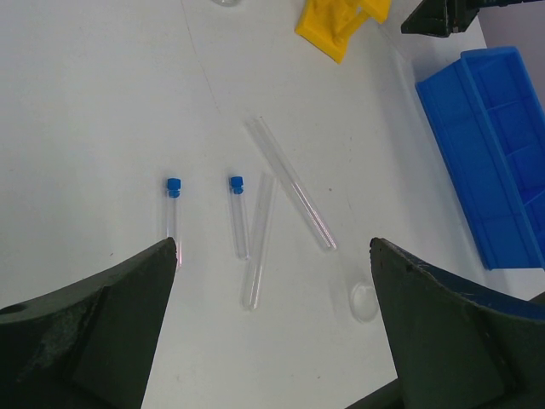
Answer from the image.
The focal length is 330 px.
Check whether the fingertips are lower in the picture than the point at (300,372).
no

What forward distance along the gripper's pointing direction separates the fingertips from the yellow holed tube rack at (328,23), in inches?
15.8 inches

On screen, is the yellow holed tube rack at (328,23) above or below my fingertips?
above

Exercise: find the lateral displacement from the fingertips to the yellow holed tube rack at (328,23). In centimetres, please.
7.6 centimetres right

